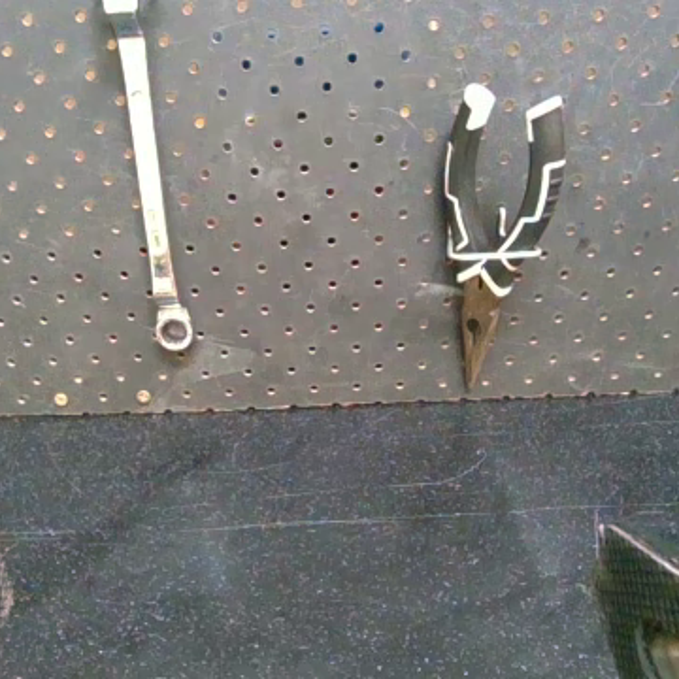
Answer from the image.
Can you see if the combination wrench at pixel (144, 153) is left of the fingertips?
Yes.
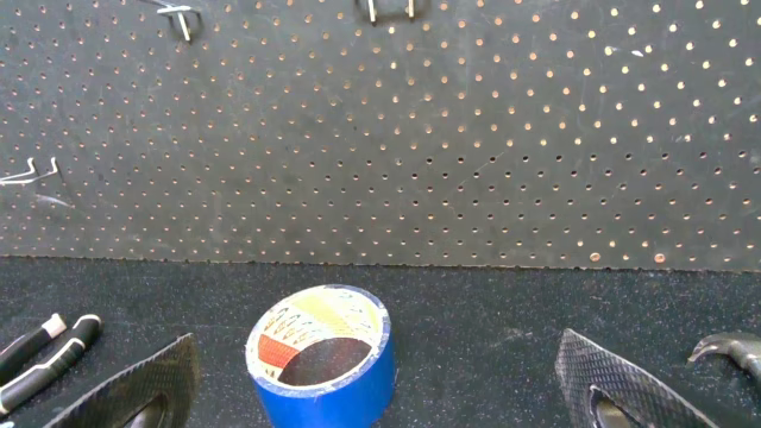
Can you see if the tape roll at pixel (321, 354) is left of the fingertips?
Yes.
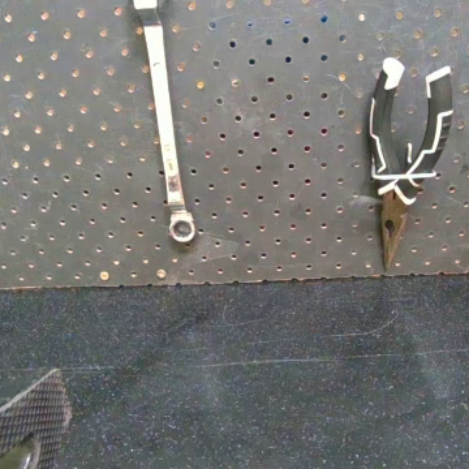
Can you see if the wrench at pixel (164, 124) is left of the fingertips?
Yes.
